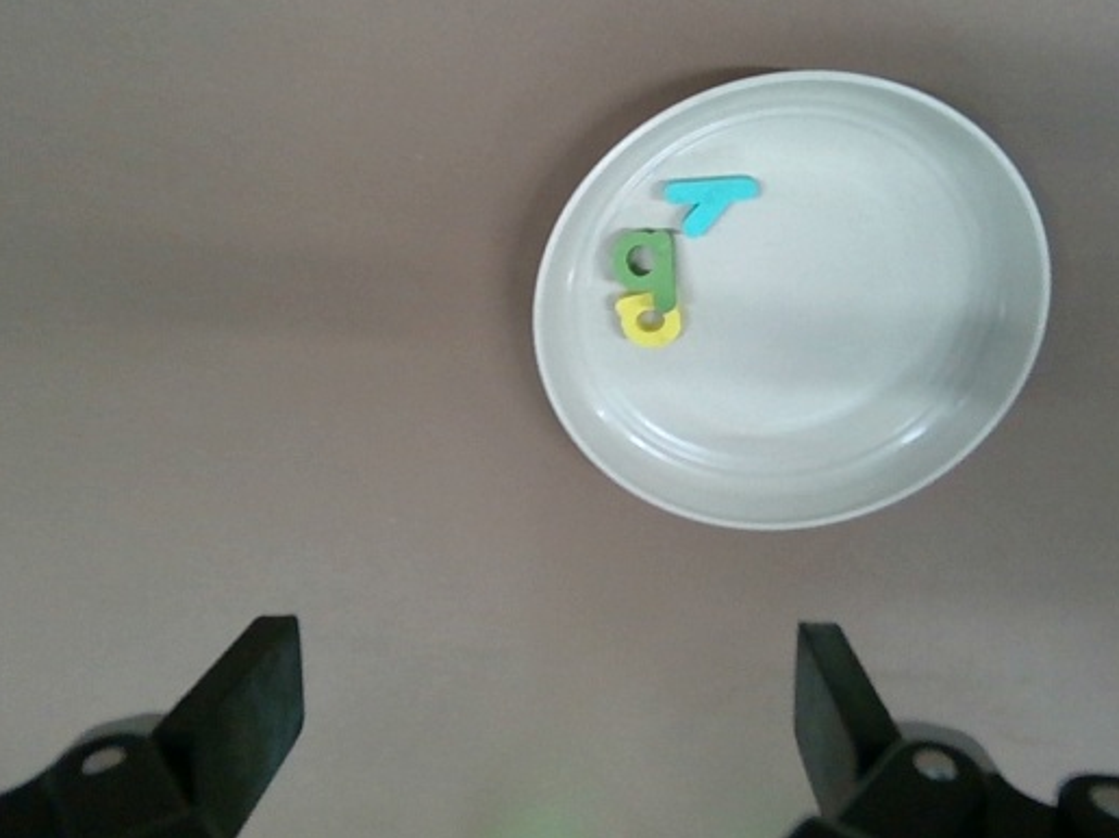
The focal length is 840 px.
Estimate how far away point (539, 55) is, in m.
0.302
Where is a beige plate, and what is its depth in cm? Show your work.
Location: (865, 341)
Edges: (533, 300), (1050, 300)
Size in pixels = 1050 − 533 = 517 px
Actual size ≈ 19.6 cm
Distance from the camera = focal length × actual size ÷ size in pixels = 840 × 19.6 ÷ 517 = 31.8 cm
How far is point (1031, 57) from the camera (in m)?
0.298
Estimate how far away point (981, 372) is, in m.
0.343
